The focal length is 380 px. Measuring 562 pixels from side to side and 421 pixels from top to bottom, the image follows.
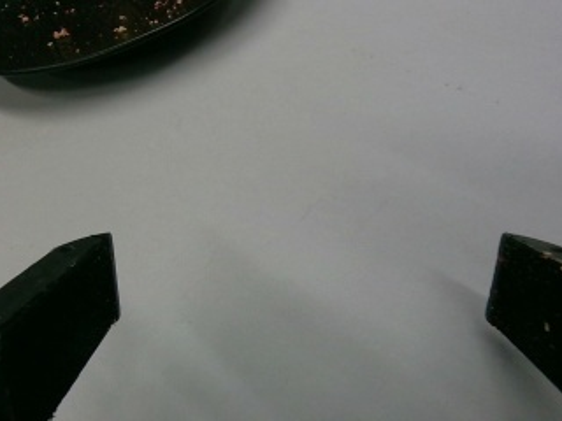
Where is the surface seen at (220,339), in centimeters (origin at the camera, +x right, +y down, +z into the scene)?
(-1.8, 3.8, 11.1)

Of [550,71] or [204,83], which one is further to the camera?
[204,83]

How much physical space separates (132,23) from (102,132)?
70 mm

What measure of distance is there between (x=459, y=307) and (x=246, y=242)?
66mm

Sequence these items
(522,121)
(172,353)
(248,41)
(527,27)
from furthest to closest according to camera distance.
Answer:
(248,41)
(527,27)
(522,121)
(172,353)

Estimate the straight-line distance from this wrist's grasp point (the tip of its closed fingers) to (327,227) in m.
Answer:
0.018

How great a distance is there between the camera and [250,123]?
0.161 metres

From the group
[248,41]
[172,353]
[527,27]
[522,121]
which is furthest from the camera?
[248,41]

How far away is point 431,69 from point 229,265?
0.384ft

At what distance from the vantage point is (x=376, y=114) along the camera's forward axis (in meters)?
0.152

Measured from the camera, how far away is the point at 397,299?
11.0 cm

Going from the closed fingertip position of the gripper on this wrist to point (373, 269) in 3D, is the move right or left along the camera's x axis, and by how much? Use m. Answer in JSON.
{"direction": "right", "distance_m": 0.023}

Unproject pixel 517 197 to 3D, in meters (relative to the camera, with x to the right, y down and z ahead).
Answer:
(0.074, -0.004, 0.122)

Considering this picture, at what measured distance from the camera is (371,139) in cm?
14.6

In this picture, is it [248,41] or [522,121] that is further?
[248,41]

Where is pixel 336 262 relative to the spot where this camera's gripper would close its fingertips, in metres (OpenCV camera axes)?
(0.013, 0.010, 0.007)

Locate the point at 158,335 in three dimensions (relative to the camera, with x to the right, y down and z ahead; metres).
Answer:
(-0.037, 0.038, 0.115)

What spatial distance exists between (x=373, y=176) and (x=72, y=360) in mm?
105

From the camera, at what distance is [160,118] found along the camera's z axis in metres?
0.172

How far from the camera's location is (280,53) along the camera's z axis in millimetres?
185

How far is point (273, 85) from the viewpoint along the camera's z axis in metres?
0.172

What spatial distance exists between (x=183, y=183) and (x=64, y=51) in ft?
0.372

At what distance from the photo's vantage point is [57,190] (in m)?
0.157

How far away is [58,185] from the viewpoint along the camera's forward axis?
0.158 meters

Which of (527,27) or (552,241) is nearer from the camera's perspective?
(552,241)

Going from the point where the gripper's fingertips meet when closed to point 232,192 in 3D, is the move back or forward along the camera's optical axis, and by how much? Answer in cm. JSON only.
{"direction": "forward", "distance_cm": 2.9}

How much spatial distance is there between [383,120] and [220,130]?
6.7 cm
